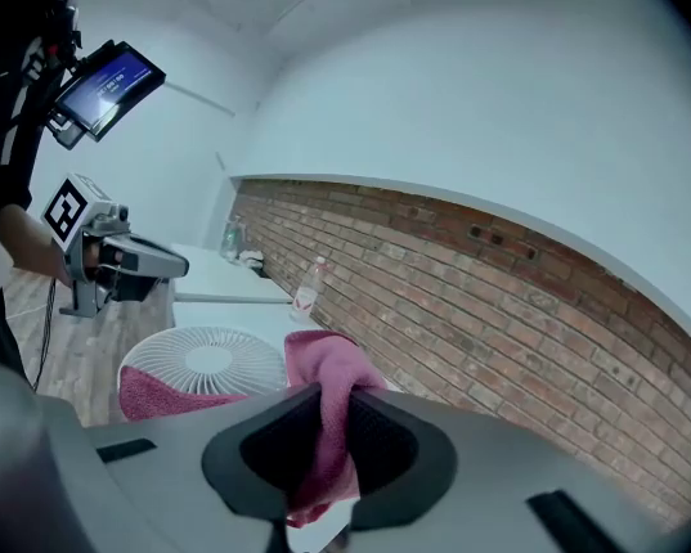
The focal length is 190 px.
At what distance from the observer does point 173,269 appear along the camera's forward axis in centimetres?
18.3

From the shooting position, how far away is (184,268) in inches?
7.68

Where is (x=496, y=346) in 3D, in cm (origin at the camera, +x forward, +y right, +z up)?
(50.4, 47.5, -21.0)

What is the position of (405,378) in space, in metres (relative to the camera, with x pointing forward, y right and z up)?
(0.652, 0.230, -0.377)

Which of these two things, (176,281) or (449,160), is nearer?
(449,160)

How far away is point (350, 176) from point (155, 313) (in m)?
1.983

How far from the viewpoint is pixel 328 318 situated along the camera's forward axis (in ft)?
2.991

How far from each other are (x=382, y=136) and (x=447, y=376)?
0.943 m

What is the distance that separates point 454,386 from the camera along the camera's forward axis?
551 mm

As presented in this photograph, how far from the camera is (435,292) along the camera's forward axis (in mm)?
649

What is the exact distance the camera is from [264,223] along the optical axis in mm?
1437

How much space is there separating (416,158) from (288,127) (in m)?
1.104

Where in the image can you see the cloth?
(326, 389)

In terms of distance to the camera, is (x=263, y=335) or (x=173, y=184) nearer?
(x=263, y=335)

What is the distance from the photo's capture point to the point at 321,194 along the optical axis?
1.077 metres

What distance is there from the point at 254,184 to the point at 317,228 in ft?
3.883

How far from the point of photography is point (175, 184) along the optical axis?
1.543m
